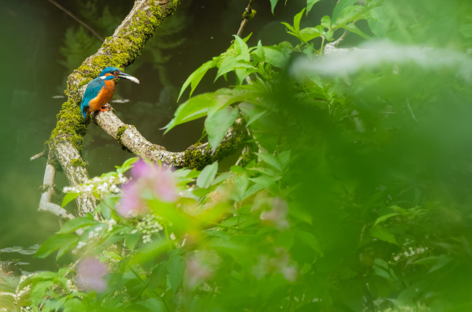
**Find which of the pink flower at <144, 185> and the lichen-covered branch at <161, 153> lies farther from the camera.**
lichen-covered branch

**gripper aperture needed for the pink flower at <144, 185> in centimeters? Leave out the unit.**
5.9

